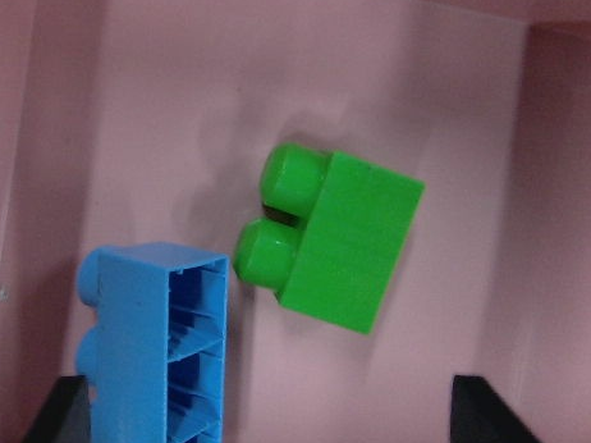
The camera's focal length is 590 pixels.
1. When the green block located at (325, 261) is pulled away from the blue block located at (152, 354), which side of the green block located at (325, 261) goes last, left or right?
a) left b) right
a) left
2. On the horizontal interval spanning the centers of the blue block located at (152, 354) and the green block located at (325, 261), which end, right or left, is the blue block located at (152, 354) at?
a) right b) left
b) left
